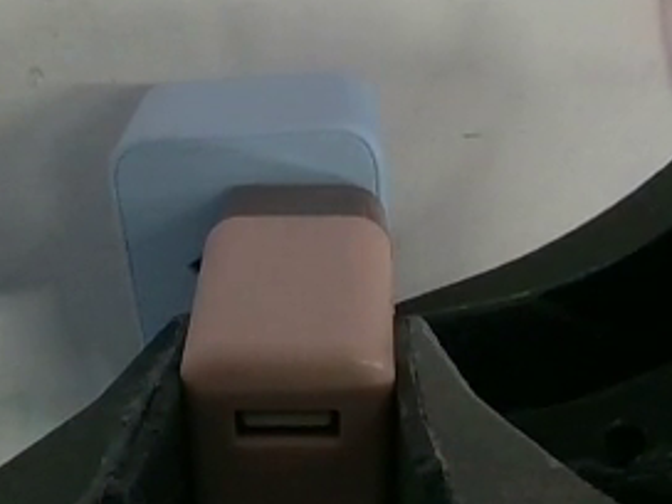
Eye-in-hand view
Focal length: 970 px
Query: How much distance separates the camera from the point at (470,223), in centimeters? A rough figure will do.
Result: approx. 31 centimeters
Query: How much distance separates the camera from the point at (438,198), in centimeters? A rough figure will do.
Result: approx. 29 centimeters
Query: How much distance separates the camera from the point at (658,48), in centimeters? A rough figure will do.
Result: approx. 41 centimeters
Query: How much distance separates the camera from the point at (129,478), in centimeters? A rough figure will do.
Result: approx. 9 centimeters
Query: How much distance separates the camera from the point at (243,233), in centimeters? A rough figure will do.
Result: approx. 14 centimeters
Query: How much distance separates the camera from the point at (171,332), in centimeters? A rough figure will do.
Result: approx. 13 centimeters
